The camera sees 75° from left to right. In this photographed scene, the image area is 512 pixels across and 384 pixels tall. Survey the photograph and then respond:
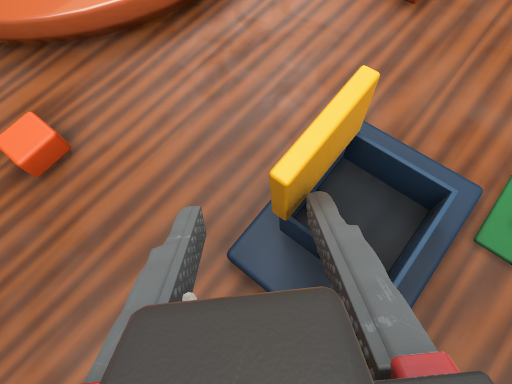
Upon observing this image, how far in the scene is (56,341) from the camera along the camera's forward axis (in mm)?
196

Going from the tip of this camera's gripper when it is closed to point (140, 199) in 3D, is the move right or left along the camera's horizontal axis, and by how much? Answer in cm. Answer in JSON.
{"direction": "left", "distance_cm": 7.8}

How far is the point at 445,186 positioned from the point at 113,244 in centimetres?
19.8

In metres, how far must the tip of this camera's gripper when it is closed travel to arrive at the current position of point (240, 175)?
0.067

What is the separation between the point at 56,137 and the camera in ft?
0.763

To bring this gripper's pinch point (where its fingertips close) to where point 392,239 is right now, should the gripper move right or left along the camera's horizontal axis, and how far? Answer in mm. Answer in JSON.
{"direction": "right", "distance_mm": 78}

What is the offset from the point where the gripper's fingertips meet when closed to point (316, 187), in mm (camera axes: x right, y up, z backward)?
(37, 14, -34)

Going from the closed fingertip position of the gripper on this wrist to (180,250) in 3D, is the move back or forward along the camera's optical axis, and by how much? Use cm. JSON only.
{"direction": "back", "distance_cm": 4.1}

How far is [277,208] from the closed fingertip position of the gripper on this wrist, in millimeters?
13

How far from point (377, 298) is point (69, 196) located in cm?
21.9

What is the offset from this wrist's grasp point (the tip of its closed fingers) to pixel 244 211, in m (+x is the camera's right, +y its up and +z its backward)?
(-0.007, -0.002, -0.052)

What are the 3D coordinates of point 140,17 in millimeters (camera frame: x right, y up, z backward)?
(-98, 148, -285)

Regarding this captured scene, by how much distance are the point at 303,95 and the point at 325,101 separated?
0.056ft

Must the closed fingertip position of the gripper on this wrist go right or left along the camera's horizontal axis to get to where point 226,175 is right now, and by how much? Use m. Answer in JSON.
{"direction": "left", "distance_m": 0.020}

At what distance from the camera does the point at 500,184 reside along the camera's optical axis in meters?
0.215

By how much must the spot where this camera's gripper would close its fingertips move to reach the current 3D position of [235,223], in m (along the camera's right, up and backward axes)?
(-0.013, -0.009, -0.049)

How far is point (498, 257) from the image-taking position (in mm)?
197

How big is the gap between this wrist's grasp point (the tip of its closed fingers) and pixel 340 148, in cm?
5.5

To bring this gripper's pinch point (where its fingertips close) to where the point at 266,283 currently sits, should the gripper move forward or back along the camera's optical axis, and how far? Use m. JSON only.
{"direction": "forward", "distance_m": 0.021}

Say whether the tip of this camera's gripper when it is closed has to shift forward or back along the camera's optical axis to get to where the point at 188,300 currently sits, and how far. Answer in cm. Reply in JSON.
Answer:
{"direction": "back", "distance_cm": 11.5}
